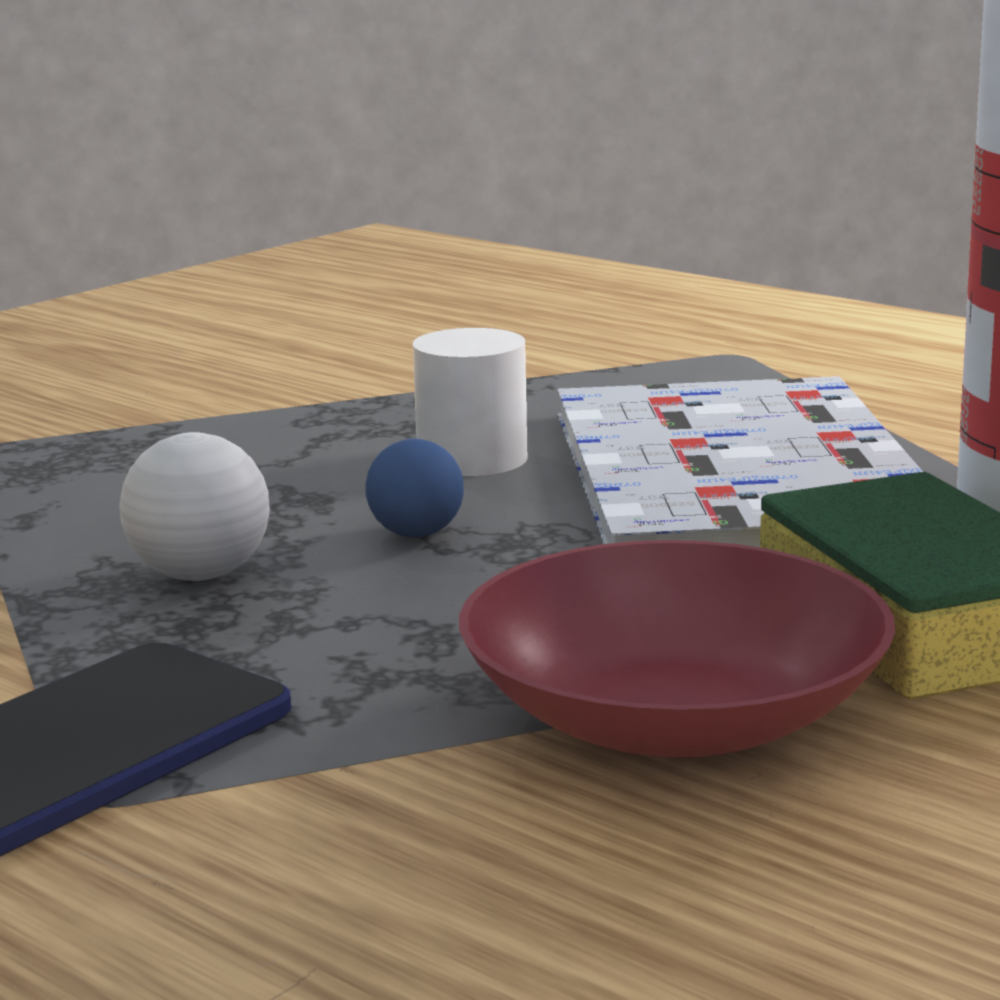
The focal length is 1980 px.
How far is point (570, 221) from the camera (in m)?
3.826
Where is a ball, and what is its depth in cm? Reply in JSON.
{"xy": [414, 488], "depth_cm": 78.1}
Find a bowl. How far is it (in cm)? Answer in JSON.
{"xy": [676, 643], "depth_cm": 68.1}
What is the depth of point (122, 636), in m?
0.715
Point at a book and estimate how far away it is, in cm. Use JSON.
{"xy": [717, 452], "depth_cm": 85.6}
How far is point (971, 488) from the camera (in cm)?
77.1
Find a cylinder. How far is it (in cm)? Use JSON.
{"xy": [473, 397], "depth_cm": 86.4}
